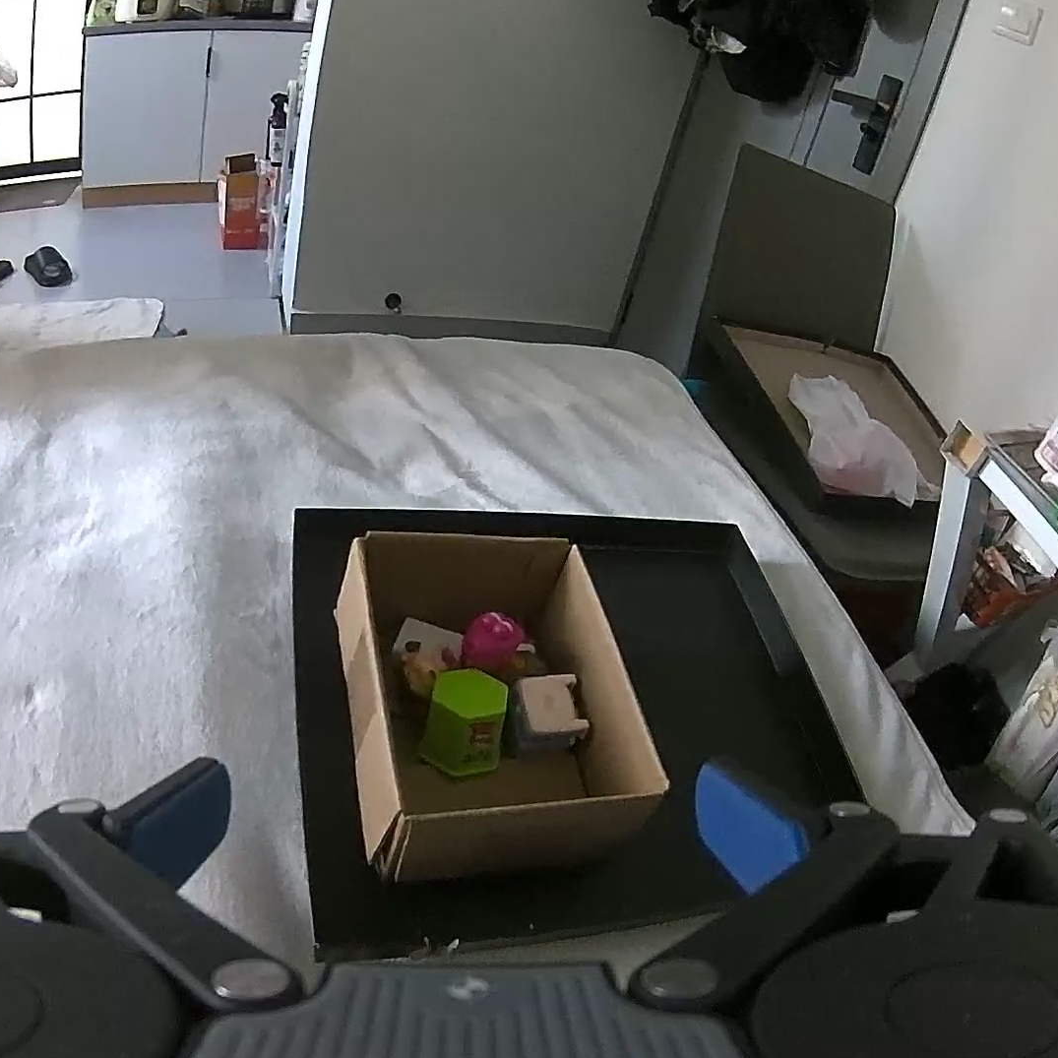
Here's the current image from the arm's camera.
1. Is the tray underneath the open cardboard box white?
No, that tray is black.
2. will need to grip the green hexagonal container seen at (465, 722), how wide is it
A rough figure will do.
5 centimeters.
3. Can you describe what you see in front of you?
An open cardboard box holding a few small colourful items, including a green hexagonal one and a pink round one, sits in a black tray on a bed with a pale cover, with a grey door and white cabinets in the background.
